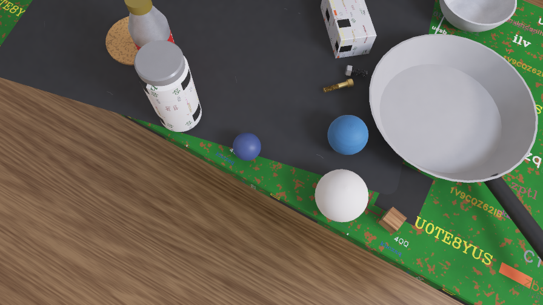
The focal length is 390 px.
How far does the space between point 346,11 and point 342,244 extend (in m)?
0.762

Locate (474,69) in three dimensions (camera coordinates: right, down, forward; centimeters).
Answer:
(32.0, -13.2, 61.1)

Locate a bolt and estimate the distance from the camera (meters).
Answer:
(340, 85), 0.599 meters

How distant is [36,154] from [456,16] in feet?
4.114

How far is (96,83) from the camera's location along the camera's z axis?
0.600m

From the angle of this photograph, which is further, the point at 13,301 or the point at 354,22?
the point at 13,301

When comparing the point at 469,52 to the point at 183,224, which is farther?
the point at 183,224

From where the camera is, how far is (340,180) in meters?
0.483

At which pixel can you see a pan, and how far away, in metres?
(457, 115), 0.591 metres

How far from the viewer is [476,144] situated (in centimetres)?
57.4

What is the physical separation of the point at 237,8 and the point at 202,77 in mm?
146

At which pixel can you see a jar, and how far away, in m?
(168, 85), 0.458 m

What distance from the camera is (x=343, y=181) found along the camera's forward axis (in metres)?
0.481

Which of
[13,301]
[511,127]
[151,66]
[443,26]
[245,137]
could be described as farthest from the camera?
[13,301]

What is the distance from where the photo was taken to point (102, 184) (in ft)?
4.006

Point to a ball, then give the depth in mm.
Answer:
(246, 146), 526 mm

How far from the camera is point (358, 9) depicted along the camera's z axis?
60.7cm

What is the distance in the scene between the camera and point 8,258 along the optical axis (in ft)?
3.712

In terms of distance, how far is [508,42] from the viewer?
65.1 cm

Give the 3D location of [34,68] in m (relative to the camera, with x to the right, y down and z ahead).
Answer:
(-0.372, -0.131, 0.606)

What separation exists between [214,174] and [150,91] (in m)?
0.795
